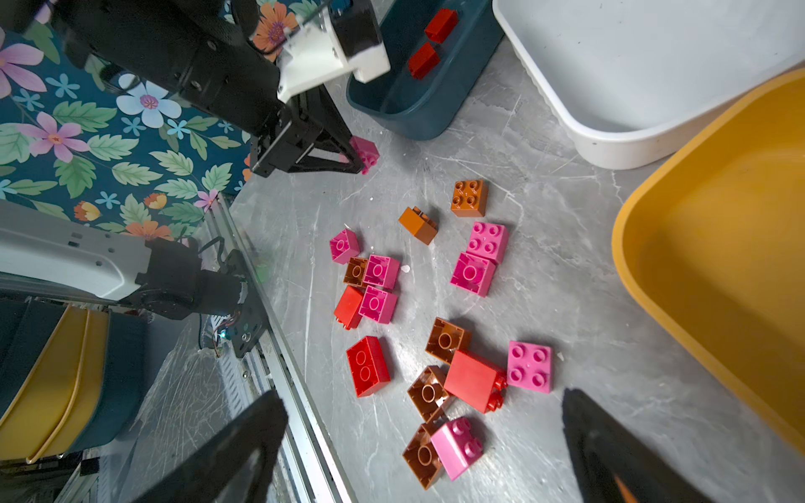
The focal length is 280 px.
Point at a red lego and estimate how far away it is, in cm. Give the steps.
Pixel: (364, 355)
Opposite edges: (350, 370), (384, 361)
Size in pixels = sqrt((384 - 350)^2 + (370 - 361)^2) = 35 px
Actual size: about 4.0 cm
Distance from the camera = focal length * actual size / size in pixels = 280 * 4.0 / 35 = 32.0 cm
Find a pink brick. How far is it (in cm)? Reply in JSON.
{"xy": [529, 357], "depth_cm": 22.2}
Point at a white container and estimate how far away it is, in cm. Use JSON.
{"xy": [635, 68], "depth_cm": 26.1}
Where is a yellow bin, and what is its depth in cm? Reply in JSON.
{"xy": [708, 234], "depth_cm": 19.9}
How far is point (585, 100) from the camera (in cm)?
27.7
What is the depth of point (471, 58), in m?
0.318
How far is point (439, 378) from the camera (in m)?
0.253
